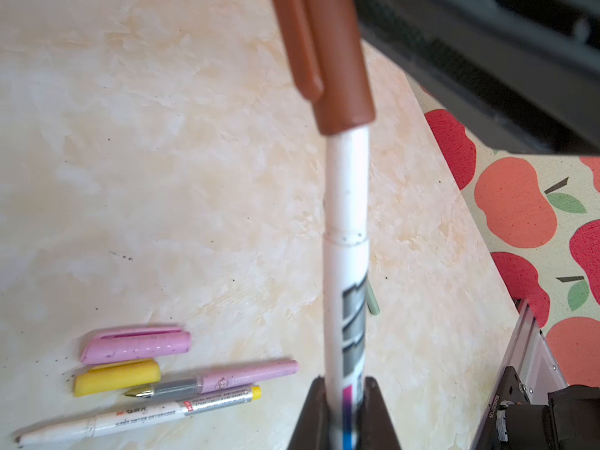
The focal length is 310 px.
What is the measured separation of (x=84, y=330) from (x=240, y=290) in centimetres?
10.2

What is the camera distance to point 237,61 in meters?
0.357

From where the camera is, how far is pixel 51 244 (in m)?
0.214

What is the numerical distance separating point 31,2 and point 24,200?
0.497ft

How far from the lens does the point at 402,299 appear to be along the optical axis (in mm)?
385

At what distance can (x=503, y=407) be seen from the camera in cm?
40.6

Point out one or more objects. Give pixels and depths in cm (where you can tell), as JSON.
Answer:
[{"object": "yellow cap", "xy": [115, 376], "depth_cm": 20.1}, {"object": "brown cap", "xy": [327, 58]}, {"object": "pink pen", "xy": [238, 378], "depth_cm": 23.6}, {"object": "white-and-yellow pen", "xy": [138, 417], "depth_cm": 20.0}, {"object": "white pen", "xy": [347, 214], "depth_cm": 6.2}, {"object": "pink cap", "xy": [136, 342], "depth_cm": 21.1}]

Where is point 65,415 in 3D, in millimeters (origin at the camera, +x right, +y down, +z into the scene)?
(-127, 98, 193)

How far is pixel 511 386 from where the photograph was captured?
447 mm

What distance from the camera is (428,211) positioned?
49.7 centimetres

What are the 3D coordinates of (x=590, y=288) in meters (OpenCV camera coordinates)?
(0.571, 0.117, 0.528)

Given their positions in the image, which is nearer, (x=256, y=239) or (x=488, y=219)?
(x=256, y=239)

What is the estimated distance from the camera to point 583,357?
0.566 m

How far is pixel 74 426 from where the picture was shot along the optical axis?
0.187m

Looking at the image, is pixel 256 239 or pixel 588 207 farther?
pixel 588 207

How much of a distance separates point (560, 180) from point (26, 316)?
740 mm

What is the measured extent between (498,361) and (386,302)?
0.272 meters
